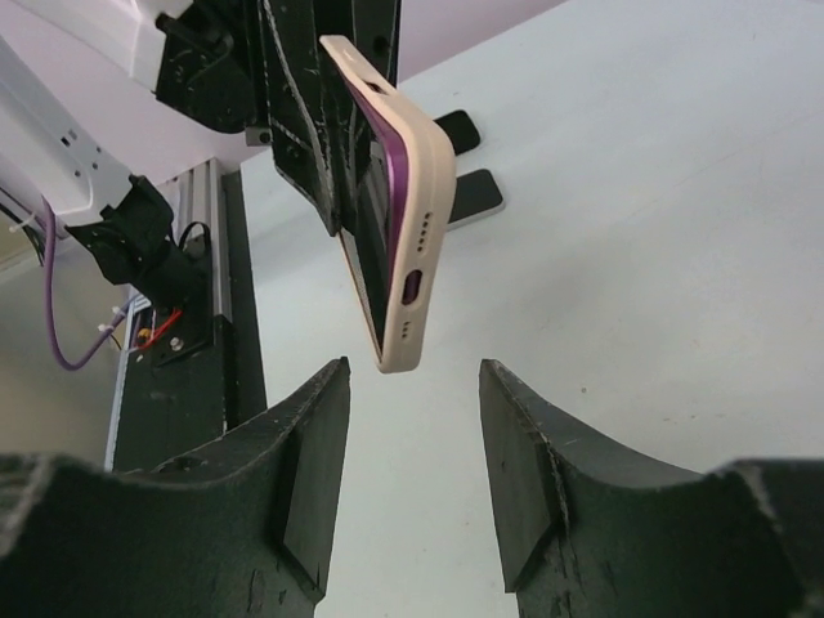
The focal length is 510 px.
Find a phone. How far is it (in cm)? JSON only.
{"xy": [393, 232], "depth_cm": 12.7}
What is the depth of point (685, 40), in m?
0.590
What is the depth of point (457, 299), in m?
0.457
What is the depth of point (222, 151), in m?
0.794
